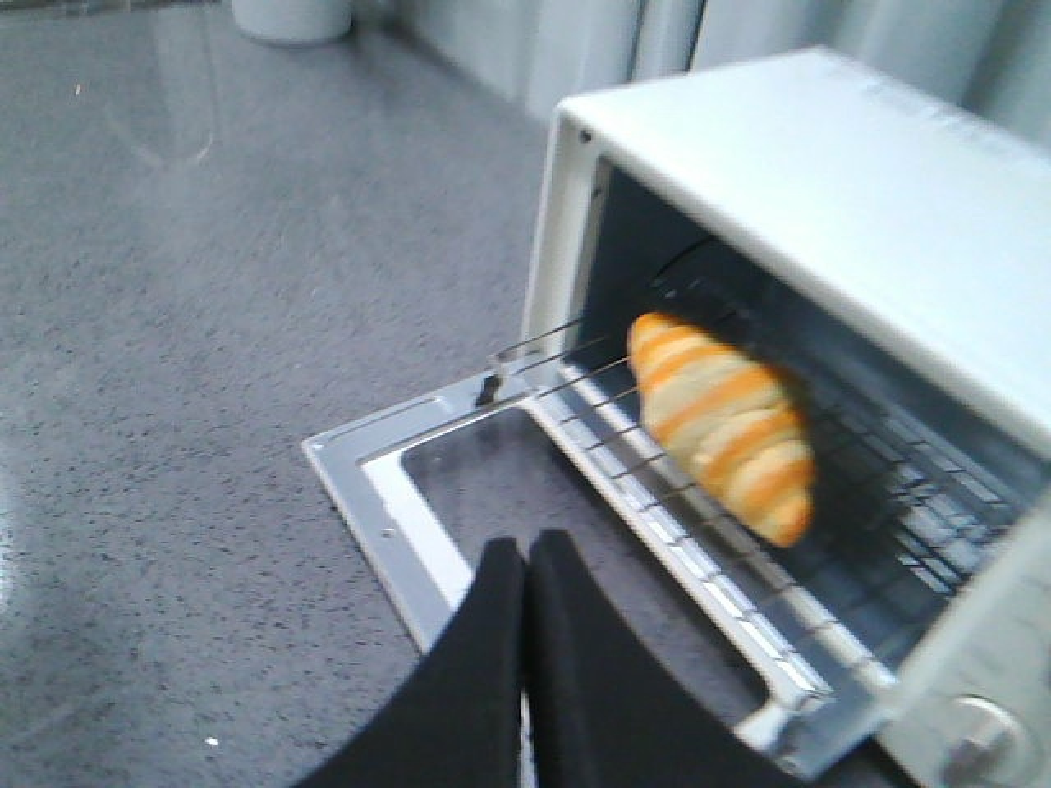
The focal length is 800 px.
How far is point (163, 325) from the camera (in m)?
0.55
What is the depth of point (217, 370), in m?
0.52
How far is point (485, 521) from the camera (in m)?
0.43
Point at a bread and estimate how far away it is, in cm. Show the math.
Pixel: (720, 411)
Edges: (683, 468), (772, 368)
Size in the image = √((772 - 683)² + (468 - 368)²) = 134 px
Real size ≈ 6.3 cm
Distance from the camera = focal length × real size / size in the image = 800 × 6.3 / 134 = 37.6 cm
